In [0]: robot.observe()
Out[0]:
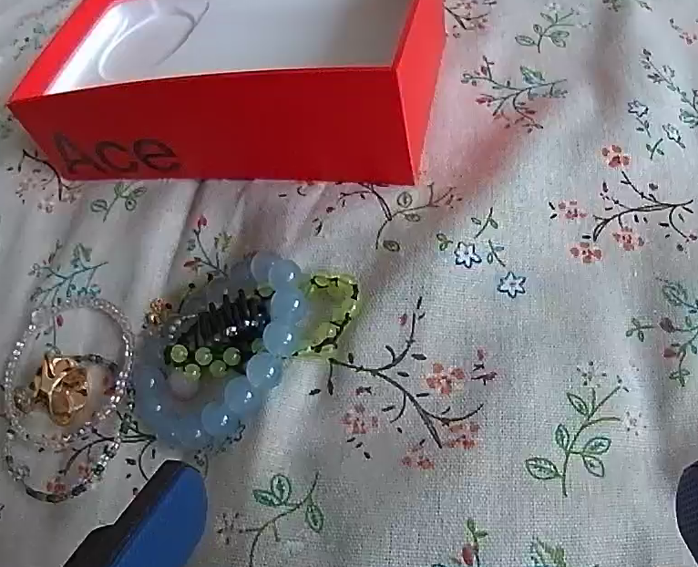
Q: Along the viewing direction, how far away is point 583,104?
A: Approximately 21.4 centimetres.
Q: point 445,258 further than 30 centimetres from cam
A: No.
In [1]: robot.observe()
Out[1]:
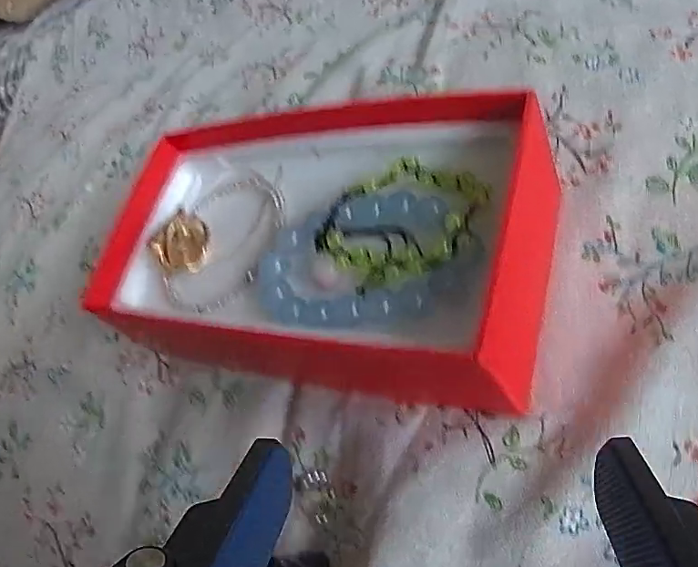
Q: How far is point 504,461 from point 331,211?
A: Approximately 10.2 centimetres.
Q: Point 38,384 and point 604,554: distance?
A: Approximately 30.3 centimetres.
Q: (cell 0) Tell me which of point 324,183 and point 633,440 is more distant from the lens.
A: Point 324,183.
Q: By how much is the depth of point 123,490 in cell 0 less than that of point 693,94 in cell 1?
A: 3.1 centimetres.
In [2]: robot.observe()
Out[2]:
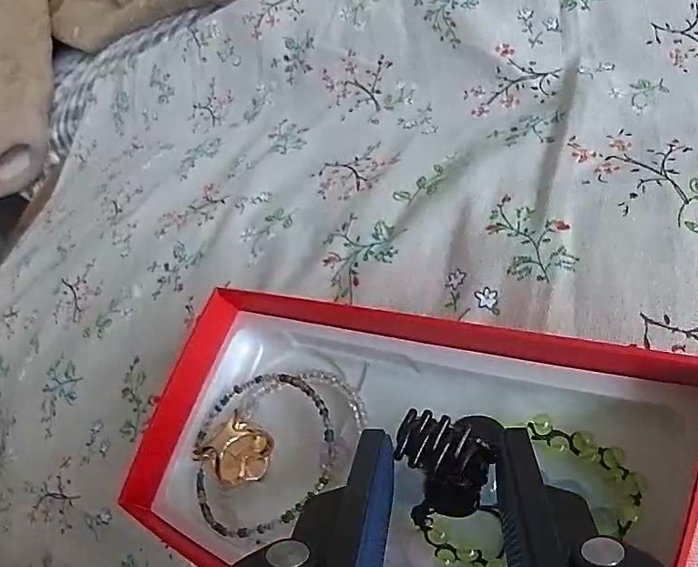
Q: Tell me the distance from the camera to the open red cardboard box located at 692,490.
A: Approximately 9.7 centimetres.
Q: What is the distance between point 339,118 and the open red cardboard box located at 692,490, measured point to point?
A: Approximately 32.6 centimetres.
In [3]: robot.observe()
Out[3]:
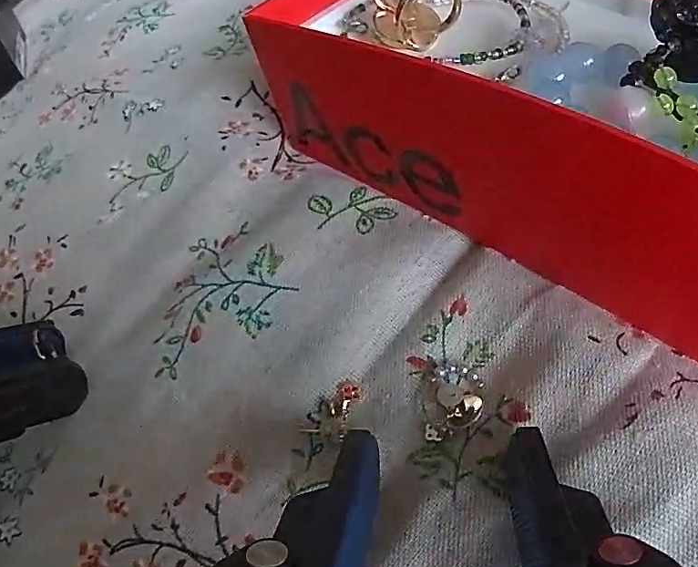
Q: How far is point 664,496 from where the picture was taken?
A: Approximately 9.8 centimetres.
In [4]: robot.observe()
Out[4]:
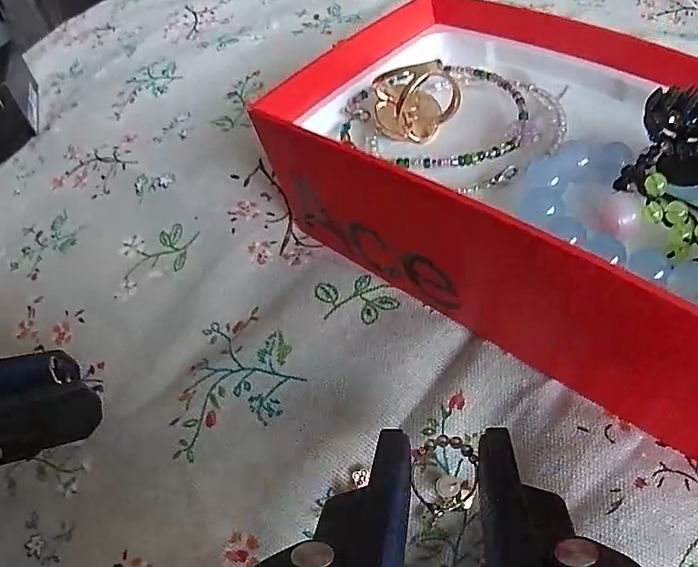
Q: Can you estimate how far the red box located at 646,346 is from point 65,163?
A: Approximately 28.9 centimetres.
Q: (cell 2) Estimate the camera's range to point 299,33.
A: Approximately 40.8 centimetres.
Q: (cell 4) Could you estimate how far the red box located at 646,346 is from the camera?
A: Approximately 10.5 centimetres.
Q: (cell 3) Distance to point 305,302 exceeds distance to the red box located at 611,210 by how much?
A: Approximately 5.1 centimetres.
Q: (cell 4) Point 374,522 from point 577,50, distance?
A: Approximately 16.2 centimetres.
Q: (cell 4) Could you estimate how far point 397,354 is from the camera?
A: Approximately 16.7 centimetres.
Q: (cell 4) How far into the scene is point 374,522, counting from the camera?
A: Approximately 8.6 centimetres.
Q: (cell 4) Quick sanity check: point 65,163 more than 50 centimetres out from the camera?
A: No.
